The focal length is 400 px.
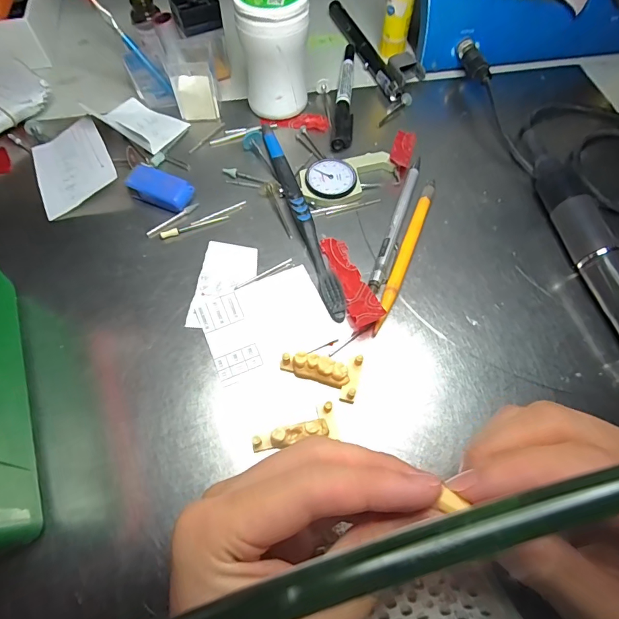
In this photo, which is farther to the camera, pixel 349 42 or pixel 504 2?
pixel 349 42

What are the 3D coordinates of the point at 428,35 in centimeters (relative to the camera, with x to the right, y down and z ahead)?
(10.1, -23.4, 34.2)

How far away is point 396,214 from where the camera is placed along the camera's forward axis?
0.284 metres

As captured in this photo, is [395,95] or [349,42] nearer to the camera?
[395,95]

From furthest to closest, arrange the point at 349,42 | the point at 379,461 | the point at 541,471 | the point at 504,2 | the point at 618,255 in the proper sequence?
1. the point at 349,42
2. the point at 504,2
3. the point at 618,255
4. the point at 379,461
5. the point at 541,471

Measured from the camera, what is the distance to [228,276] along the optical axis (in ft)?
0.869

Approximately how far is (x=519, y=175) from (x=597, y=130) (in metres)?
0.087

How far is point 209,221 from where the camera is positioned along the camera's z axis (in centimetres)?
28.8

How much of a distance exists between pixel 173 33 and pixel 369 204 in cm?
20.2

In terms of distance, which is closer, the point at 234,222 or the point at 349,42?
the point at 234,222

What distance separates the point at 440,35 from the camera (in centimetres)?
34.2

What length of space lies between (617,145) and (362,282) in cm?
25.5

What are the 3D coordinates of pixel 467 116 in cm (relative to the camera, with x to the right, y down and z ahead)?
(14.2, -17.4, 36.0)

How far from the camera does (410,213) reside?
284mm

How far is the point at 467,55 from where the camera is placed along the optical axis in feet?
1.110

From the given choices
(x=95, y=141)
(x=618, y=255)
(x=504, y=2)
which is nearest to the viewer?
(x=618, y=255)

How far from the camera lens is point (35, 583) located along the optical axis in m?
0.192

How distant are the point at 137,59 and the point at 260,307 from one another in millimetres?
235

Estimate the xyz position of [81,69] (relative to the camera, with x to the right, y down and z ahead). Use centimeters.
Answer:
(-21.1, -22.2, 37.1)

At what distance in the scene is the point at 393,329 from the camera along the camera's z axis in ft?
0.822

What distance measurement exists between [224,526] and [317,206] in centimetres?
21.6

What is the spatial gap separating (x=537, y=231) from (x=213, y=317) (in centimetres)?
23.7

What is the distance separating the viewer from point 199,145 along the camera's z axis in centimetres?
32.1
